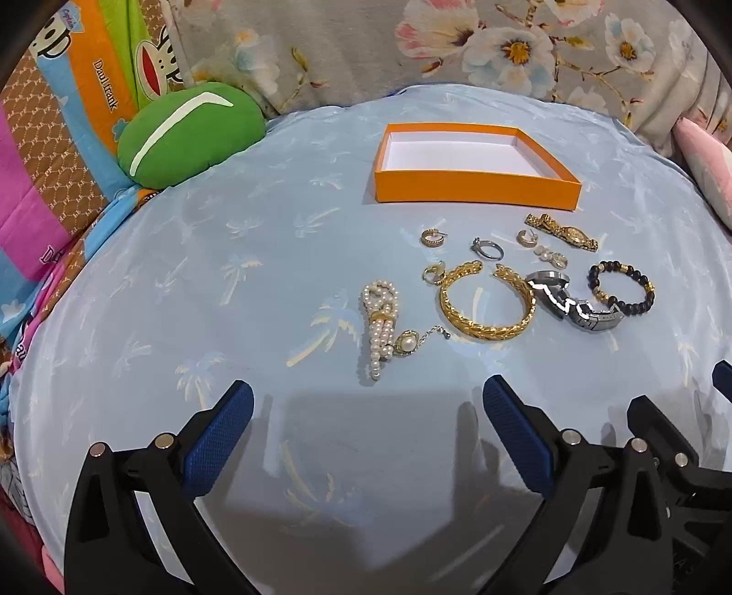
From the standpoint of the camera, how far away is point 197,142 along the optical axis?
1.457ft

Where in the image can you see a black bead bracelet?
(622,285)

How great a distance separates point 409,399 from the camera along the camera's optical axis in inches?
5.05

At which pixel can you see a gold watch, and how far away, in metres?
(562, 232), 0.193 metres

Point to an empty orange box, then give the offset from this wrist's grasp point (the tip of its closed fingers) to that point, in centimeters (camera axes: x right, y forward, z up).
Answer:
(476, 186), offset (10.0, 9.7, 13.5)

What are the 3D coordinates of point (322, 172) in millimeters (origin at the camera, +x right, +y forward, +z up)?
(-56, 334, 160)

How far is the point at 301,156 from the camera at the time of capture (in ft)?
1.302

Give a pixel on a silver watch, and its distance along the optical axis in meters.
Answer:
[571,300], 0.140 meters

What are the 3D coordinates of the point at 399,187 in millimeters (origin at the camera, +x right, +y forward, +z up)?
(30, 242, 100)

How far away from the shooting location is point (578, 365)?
0.121m

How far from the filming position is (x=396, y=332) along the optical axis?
157 millimetres

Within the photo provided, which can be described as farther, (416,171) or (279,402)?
(416,171)

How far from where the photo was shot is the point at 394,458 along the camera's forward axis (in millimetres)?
109

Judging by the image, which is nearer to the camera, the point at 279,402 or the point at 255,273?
the point at 279,402

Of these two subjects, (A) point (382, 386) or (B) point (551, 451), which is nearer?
(B) point (551, 451)

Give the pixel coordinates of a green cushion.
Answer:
(192, 133)

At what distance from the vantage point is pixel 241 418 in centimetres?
10.2

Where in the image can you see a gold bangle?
[484,301]

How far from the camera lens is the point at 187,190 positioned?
15.78 inches

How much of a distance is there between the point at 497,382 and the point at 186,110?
0.711m

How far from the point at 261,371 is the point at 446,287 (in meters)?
0.120

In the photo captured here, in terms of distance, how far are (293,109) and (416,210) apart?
54.6 centimetres

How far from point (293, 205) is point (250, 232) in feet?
0.181
